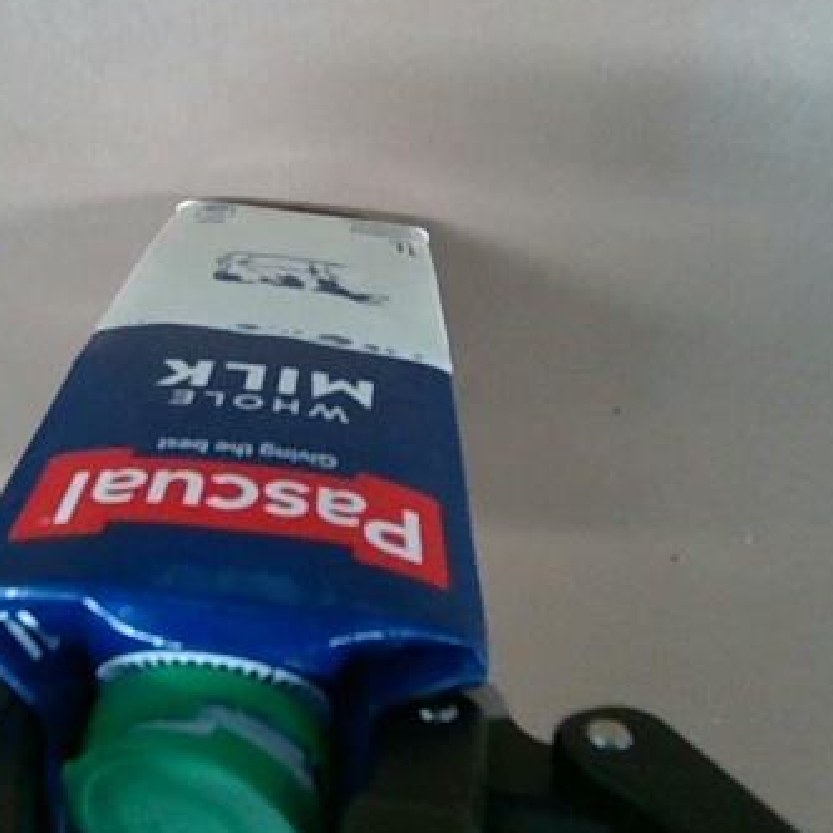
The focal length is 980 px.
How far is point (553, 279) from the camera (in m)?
0.313
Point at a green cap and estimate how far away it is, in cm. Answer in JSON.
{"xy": [191, 784], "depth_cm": 10.1}
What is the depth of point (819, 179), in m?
0.303
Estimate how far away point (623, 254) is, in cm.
31.0
